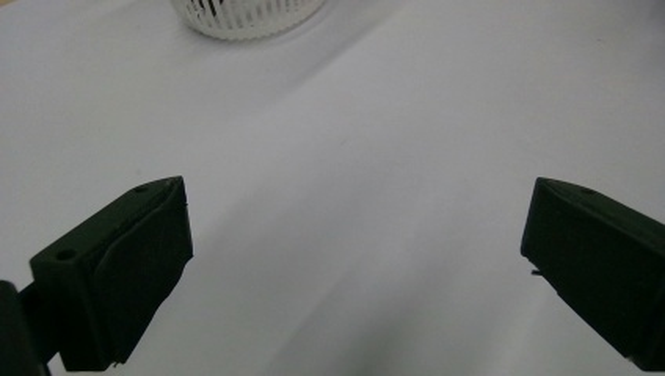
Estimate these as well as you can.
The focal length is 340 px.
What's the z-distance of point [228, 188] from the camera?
It's 174 mm away.
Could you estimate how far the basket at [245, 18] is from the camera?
Maybe 224 mm.
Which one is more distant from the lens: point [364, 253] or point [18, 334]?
I'd go with point [364, 253].
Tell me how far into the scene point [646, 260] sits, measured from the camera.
Estimated at 61 mm.
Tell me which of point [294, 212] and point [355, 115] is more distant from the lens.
point [355, 115]
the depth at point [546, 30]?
247 mm or so.
